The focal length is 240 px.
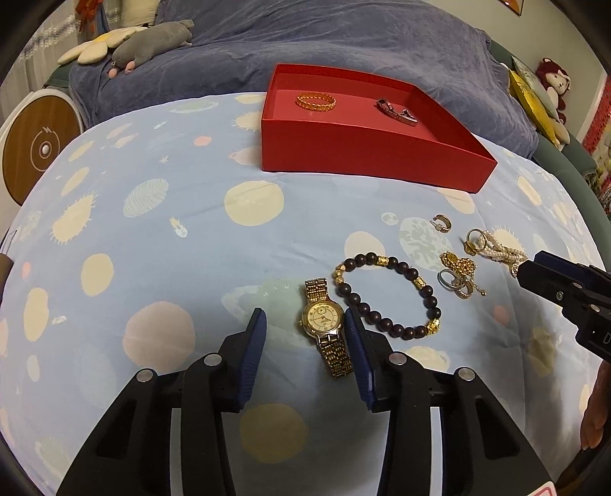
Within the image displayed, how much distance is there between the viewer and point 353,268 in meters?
0.148

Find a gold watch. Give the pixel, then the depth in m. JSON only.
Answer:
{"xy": [323, 321], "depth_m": 0.120}

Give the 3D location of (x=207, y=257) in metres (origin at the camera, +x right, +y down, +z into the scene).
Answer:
(-0.064, 0.000, 0.143)

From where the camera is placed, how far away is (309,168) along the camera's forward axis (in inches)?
7.57

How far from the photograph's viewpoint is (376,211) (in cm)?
17.9

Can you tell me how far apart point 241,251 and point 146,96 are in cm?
91.7

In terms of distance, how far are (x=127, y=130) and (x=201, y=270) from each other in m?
0.302

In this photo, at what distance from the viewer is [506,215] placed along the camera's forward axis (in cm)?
21.0

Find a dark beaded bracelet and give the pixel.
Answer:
[369, 258]

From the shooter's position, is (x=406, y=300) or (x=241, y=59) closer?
(x=406, y=300)

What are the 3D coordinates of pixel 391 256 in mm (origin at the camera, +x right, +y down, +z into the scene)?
(58, 0, 154)

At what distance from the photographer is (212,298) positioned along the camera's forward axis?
0.129m

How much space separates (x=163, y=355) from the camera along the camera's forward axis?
106 mm

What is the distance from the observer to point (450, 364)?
11.8cm

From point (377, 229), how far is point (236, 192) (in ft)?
0.369

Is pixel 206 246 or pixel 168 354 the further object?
pixel 206 246

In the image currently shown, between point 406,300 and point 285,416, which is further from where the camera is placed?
point 406,300

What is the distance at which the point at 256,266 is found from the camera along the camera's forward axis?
0.144m

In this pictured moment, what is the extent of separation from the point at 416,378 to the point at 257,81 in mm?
859
